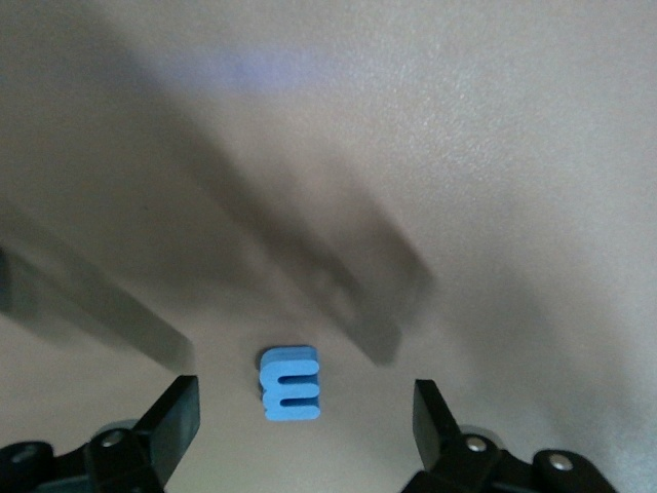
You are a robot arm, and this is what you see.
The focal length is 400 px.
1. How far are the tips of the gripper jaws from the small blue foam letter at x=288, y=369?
roughly 17 millimeters
